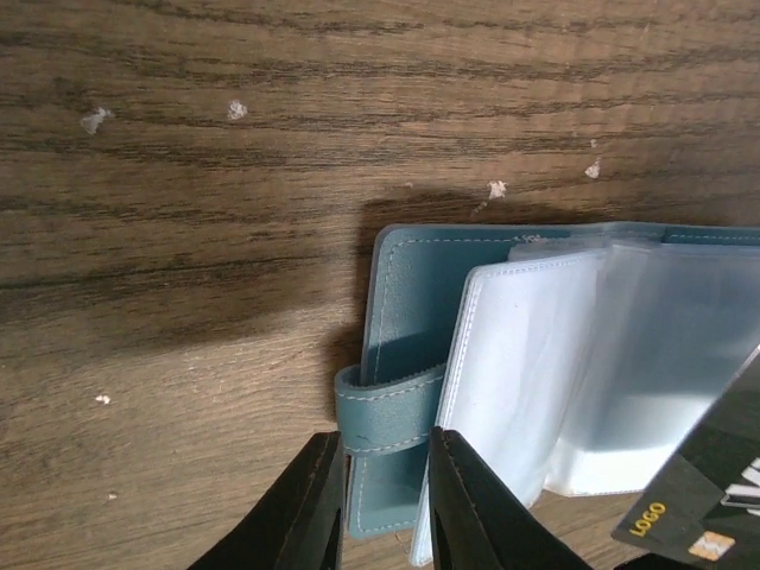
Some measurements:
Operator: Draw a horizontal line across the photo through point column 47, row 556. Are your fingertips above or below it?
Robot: above
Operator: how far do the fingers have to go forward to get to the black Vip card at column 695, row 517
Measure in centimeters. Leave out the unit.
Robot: 2.0
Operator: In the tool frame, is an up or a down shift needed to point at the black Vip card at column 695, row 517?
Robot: down
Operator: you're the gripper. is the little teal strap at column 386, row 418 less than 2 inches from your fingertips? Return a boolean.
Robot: true
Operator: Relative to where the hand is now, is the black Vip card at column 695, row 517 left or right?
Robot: right
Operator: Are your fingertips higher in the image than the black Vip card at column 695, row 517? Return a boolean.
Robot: true
